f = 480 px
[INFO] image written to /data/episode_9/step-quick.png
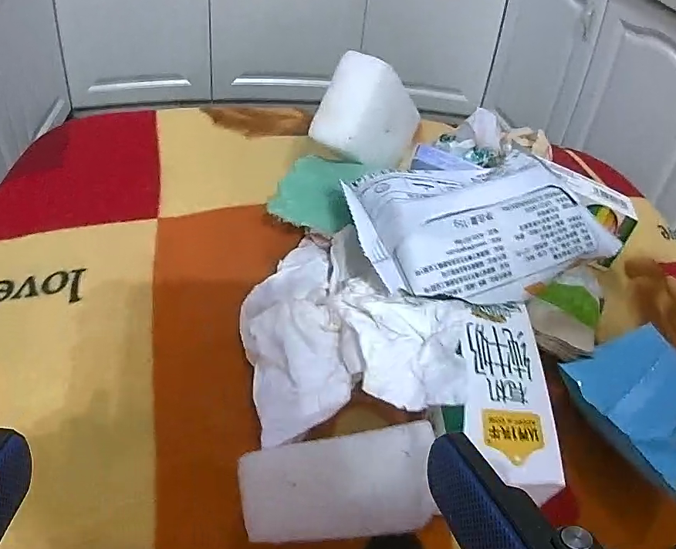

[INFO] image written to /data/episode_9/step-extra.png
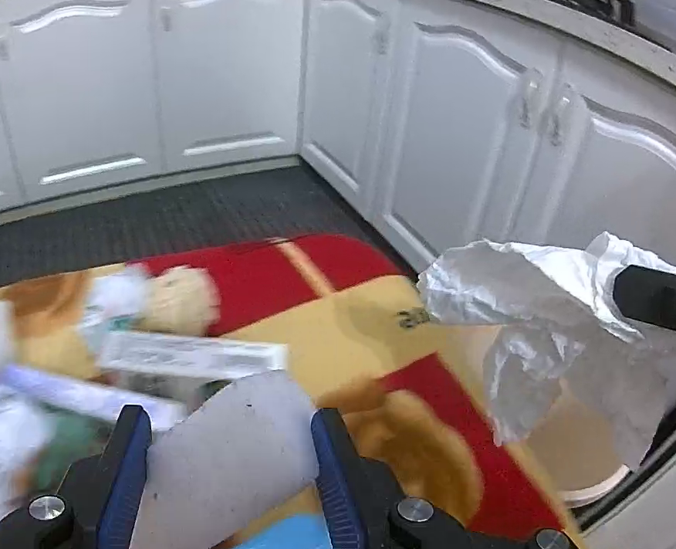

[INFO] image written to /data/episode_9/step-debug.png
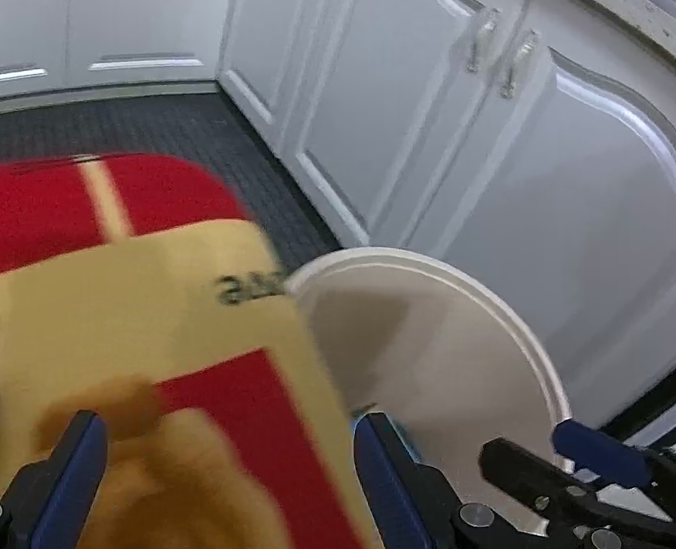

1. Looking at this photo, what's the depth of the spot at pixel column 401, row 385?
49.5 centimetres
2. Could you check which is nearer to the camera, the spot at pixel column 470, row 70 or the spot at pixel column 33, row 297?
the spot at pixel column 33, row 297
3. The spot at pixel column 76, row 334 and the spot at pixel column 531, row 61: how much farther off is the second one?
38.1 centimetres
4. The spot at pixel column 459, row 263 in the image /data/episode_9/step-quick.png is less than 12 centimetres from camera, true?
no
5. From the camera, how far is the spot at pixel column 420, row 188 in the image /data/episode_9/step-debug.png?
79.6 centimetres
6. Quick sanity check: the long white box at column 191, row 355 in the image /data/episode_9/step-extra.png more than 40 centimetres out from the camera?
no
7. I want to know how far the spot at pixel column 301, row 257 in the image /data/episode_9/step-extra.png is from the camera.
40.7 centimetres
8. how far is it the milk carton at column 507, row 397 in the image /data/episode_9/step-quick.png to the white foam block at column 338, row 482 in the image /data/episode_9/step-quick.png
7.4 centimetres
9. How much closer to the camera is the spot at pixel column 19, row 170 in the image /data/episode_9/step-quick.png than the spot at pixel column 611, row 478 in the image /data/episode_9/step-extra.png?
6.1 centimetres
